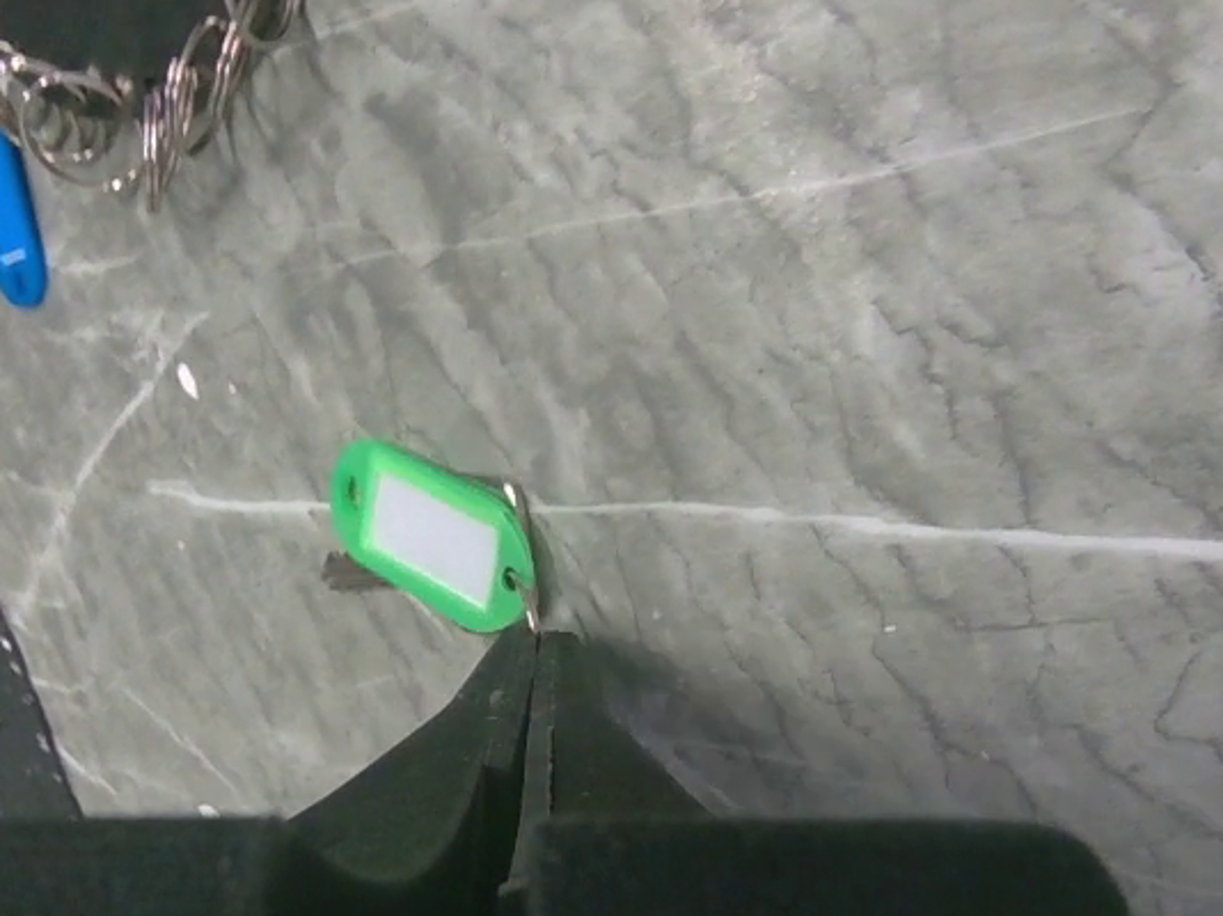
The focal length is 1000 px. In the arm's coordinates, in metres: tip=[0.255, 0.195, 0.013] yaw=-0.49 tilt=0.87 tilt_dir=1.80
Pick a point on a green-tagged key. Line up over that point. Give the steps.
Green-tagged key: at (434, 532)
Going straight down, the gripper lands at: (563, 640)
Offset right in the image ≈ -0.023 m
Offset up in the image ≈ 0.015 m
Image right, in the arm's axes = (cos(yaw), sin(yaw)) = (cos(-0.49), sin(-0.49)) = (0.882, -0.471)
Image up, in the arm's axes = (-sin(yaw), cos(yaw)) = (0.471, 0.882)
Move = offset right · image right + offset up · image up = -0.023 · (0.882, -0.471) + 0.015 · (0.471, 0.882) = (-0.013, 0.024) m
Goal = tip + move = (0.255, 0.195) + (-0.013, 0.024) = (0.242, 0.219) m
Length of the move = √((-0.013)² + 0.024²) = 0.027 m
Lined up before the move (within 0.02 m)? 0.027 ≥ 0.02, so no
